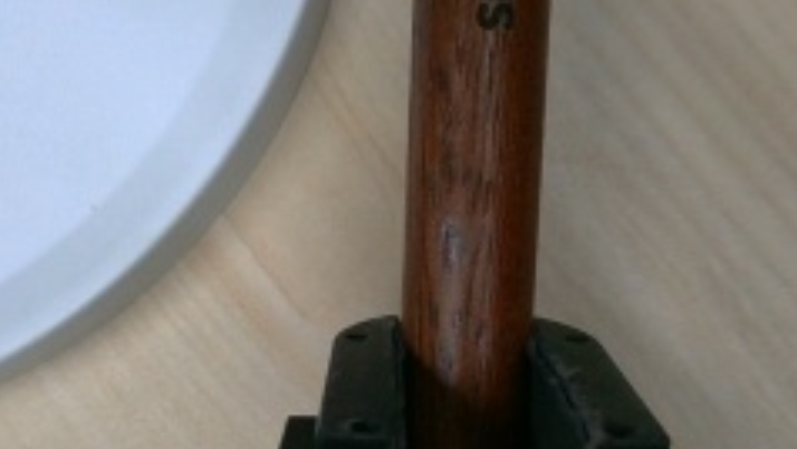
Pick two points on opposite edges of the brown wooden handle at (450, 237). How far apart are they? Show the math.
True size ≈ 1.5 cm
Opposite edges: (406, 235), (533, 242)
Size in pixels = √((533 − 406)² + (242 − 235)²) = 127 px
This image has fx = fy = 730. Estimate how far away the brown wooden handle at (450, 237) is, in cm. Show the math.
Depth = focal length × true size ÷ size in pixels = 730 × 1.5 ÷ 127 = 8.6 cm
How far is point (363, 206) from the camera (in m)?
0.13
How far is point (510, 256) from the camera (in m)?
0.09
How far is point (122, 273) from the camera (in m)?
0.12
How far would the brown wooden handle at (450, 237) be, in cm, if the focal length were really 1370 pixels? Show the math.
Depth = focal length × true size ÷ size in pixels = 1370 × 1.5 ÷ 127 = 16.2 cm
